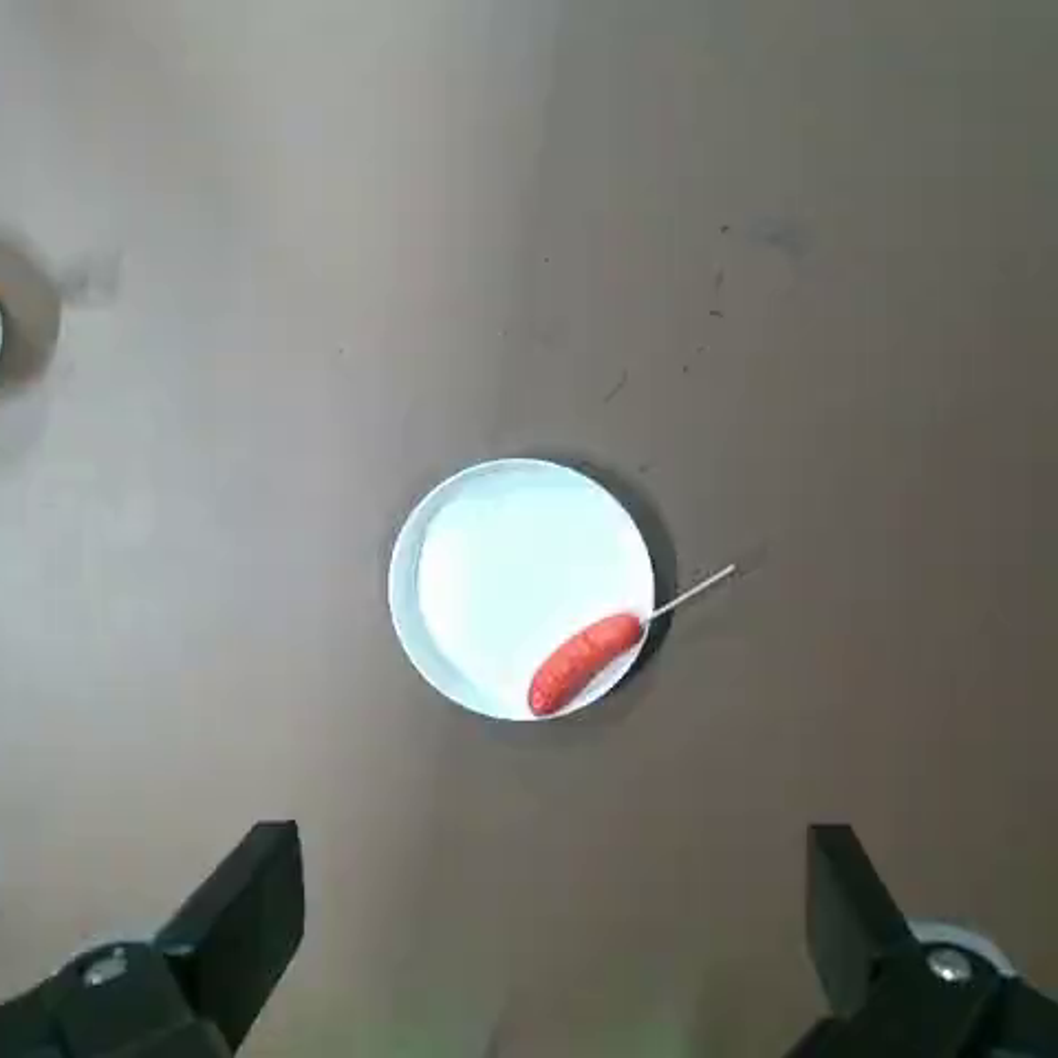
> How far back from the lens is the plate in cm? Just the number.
59.5
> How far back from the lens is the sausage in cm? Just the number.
57.7
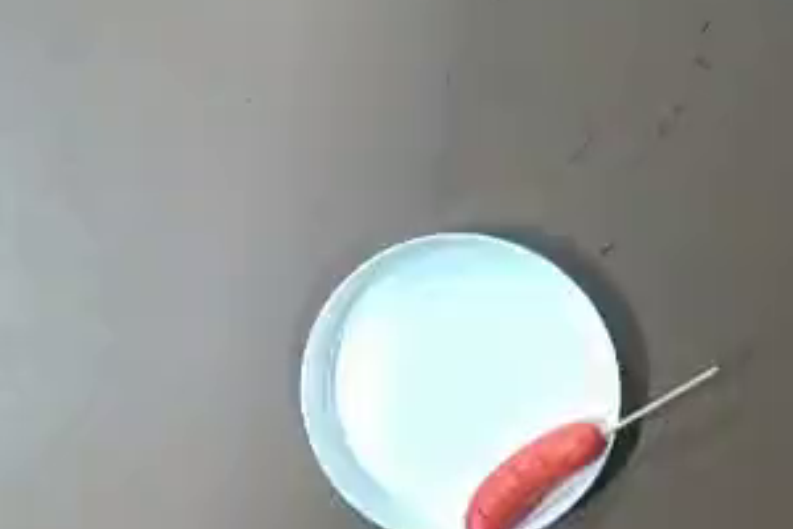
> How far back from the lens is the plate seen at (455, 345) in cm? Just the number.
59.2
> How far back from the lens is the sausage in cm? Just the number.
57.4
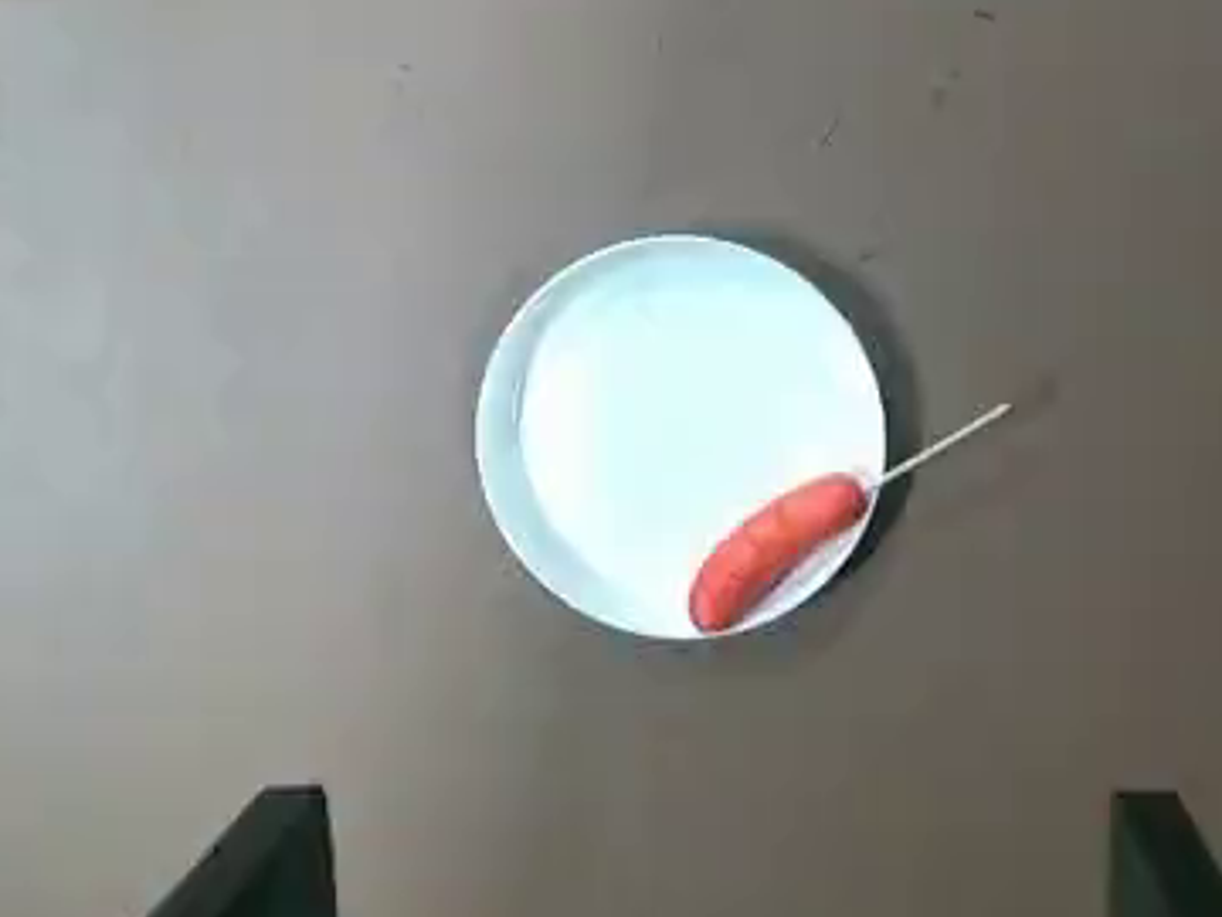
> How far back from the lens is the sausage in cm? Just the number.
57.8
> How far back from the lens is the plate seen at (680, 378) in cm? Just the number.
59.5
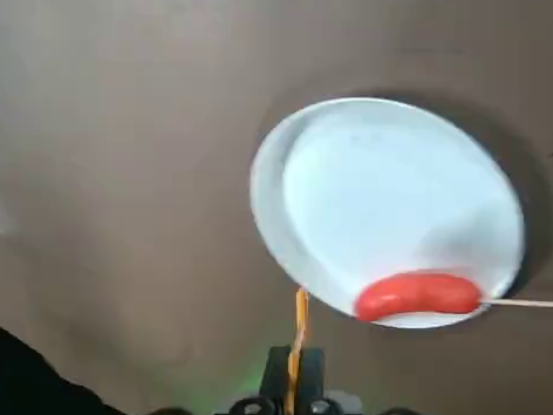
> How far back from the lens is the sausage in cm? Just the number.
31.3
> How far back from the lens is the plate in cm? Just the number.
30.3
